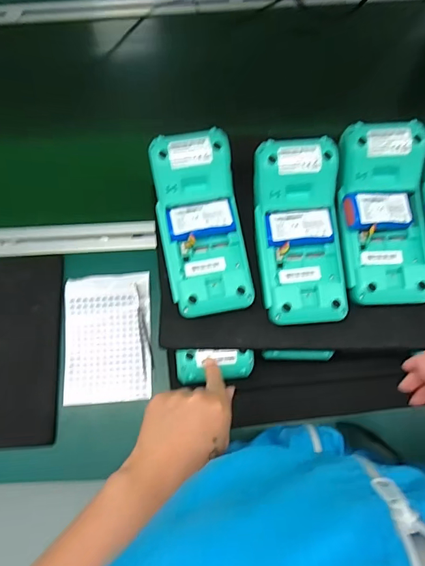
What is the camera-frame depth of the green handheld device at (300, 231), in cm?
40.2
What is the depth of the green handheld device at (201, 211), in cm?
40.7
